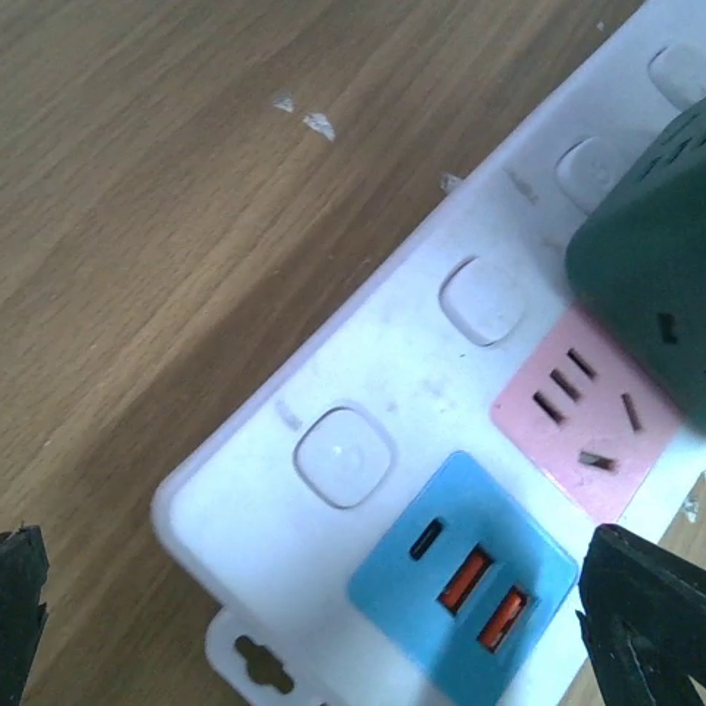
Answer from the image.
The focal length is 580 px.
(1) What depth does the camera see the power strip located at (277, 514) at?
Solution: about 9.6 cm
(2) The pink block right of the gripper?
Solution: yes
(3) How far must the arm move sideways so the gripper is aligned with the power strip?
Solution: left by 0.6 cm
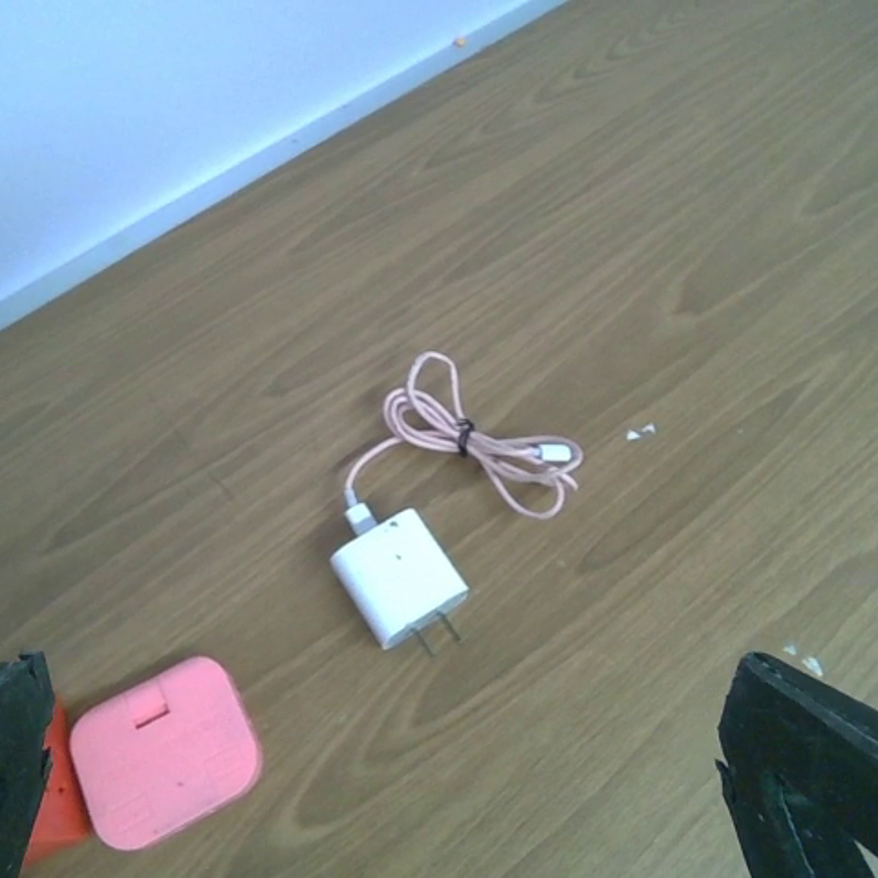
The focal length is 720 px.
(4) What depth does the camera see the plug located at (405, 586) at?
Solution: about 29.0 cm
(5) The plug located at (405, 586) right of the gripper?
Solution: yes
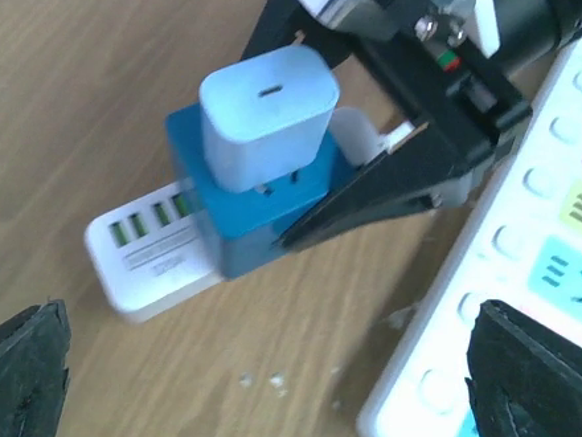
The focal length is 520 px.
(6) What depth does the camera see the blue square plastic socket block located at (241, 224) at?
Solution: about 19.1 cm
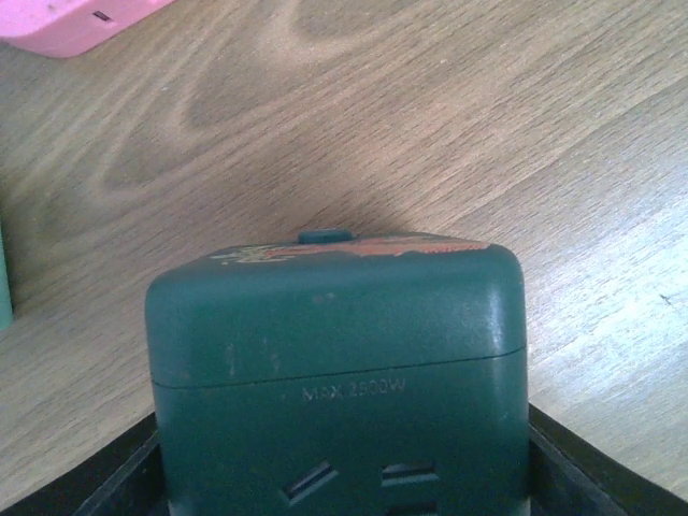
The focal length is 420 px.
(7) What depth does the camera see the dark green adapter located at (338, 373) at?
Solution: about 6.3 cm
